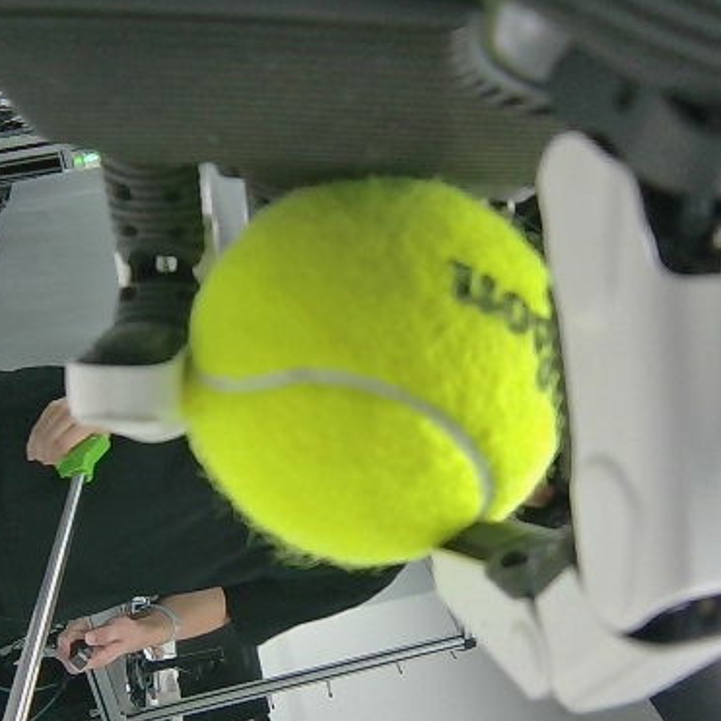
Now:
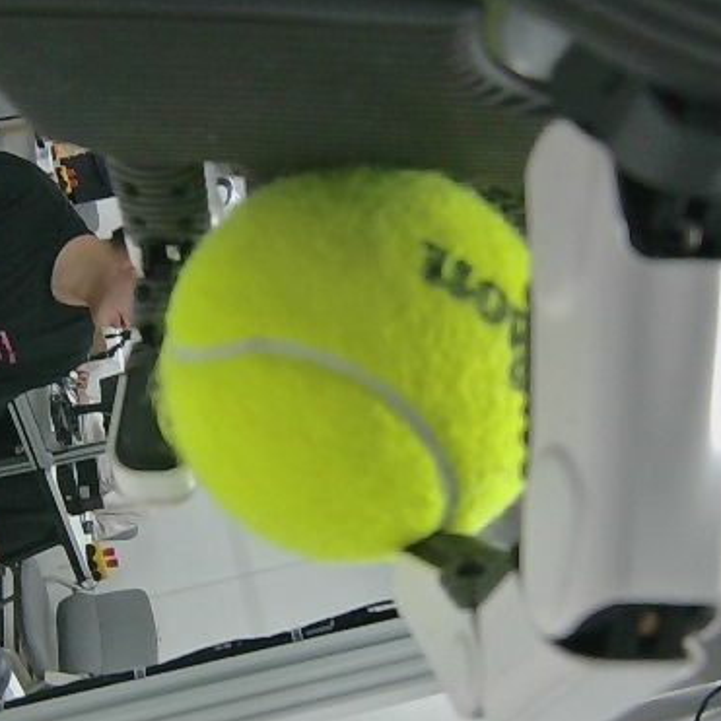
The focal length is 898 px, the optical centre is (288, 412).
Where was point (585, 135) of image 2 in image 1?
on the gripper
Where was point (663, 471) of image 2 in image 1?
moved
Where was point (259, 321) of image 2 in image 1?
moved
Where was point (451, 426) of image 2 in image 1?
moved
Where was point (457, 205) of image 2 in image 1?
moved
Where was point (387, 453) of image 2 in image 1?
moved
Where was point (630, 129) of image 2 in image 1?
on the gripper
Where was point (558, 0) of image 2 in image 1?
on the gripper
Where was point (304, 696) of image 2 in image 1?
out of view
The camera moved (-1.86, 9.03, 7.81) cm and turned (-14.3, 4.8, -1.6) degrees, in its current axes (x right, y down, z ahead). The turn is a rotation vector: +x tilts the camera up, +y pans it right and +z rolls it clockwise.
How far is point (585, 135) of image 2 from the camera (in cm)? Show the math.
Match in image 1: it moves with the camera, so can't triangulate
Depth: about 7.8 cm
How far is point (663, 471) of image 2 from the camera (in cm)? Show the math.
Match in image 1: it moved, so can't triangulate
Depth: about 7.9 cm
